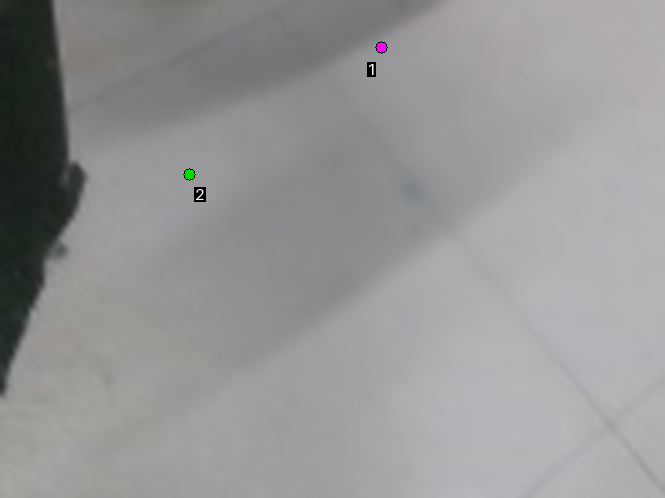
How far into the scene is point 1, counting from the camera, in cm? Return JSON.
{"value_cm": 19.5}

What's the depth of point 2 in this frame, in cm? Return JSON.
{"value_cm": 17.6}

